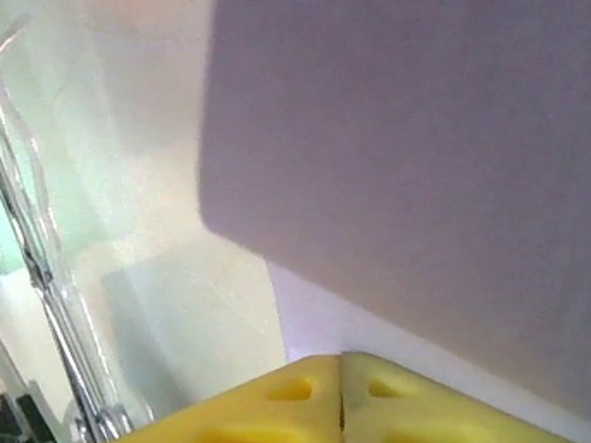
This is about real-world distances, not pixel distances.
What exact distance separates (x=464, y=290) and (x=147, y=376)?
15.2cm

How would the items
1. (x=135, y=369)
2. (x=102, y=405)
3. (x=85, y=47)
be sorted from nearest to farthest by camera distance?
(x=85, y=47), (x=135, y=369), (x=102, y=405)

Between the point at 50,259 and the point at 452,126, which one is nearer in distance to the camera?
the point at 452,126

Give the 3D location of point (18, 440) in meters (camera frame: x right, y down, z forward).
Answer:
(-0.196, 0.154, 0.509)

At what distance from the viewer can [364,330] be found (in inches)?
3.73

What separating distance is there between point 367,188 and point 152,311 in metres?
0.112

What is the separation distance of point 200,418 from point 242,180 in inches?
1.75

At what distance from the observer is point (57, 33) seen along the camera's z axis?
0.578ft

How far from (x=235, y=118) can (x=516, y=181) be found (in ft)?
0.177

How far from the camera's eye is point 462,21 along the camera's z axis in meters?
0.063

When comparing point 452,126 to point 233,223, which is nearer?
point 452,126

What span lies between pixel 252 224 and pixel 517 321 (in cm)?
5.4

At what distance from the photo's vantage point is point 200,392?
168 millimetres

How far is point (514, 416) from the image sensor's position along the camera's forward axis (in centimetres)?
7.4

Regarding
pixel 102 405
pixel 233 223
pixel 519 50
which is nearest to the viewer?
pixel 519 50

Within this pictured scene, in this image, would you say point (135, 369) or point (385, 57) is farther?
point (135, 369)

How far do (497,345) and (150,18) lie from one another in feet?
0.279

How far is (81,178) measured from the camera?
20.2 cm

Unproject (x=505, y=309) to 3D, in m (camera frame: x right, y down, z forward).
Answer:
(0.022, 0.009, 0.070)

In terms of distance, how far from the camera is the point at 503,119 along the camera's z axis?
0.205ft

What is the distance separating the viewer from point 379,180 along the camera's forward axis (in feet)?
0.267

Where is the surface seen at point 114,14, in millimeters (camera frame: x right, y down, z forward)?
(-37, -43, 138)

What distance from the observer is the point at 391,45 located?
72 mm
